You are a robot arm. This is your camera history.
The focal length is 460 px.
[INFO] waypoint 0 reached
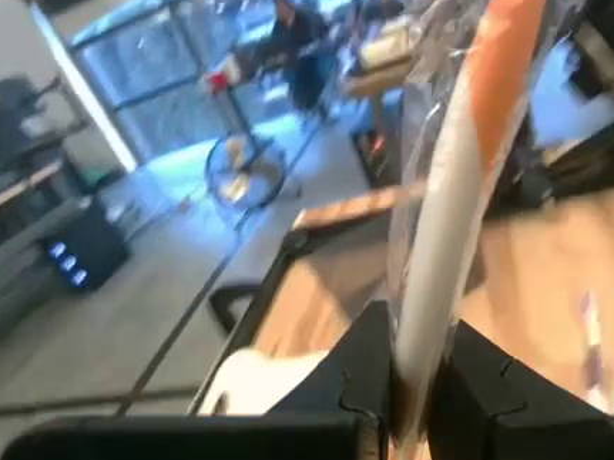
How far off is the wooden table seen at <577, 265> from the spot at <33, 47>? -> I get 4.93 m.
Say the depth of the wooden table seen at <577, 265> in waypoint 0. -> Depth: 0.49 m.
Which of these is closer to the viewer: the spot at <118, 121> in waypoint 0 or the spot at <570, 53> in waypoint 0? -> The nearer one is the spot at <570, 53> in waypoint 0.
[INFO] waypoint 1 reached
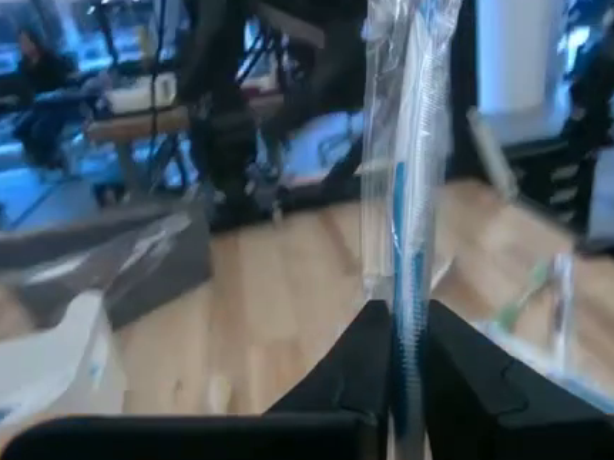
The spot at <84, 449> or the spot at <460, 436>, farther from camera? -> That would be the spot at <460, 436>.
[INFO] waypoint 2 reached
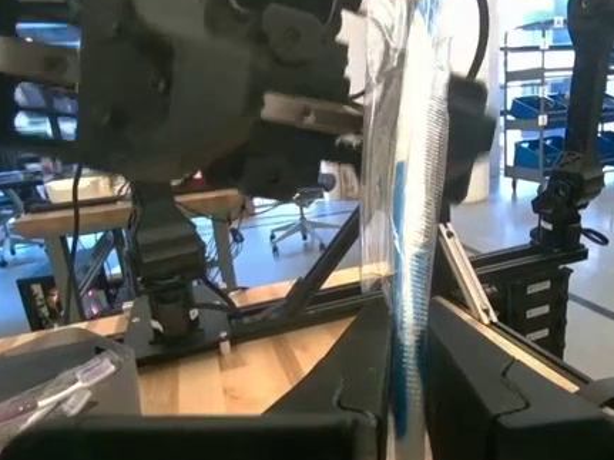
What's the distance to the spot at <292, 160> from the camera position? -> 0.19 m, roughly.
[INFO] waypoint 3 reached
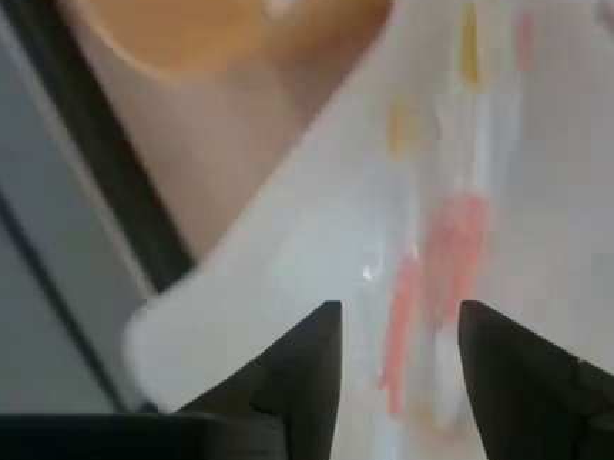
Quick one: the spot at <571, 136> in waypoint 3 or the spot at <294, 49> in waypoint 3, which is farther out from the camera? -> The spot at <294, 49> in waypoint 3, it's more distant.
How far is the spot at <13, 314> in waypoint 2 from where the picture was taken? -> I'd estimate 3.08 m.
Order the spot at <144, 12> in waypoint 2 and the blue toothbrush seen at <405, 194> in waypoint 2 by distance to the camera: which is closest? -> The blue toothbrush seen at <405, 194> in waypoint 2 is closer.
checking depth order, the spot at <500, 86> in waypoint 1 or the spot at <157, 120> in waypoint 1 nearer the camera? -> The closer one is the spot at <157, 120> in waypoint 1.
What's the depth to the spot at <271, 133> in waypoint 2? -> Looks like 0.18 m.
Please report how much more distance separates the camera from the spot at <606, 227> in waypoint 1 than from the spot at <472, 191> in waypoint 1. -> by 1.57 m
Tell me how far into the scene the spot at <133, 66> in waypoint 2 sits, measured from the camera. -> It's 0.14 m away.
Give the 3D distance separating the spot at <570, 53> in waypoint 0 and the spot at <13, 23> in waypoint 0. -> roughly 5.01 m
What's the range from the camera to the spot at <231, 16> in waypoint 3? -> Looks like 0.20 m.
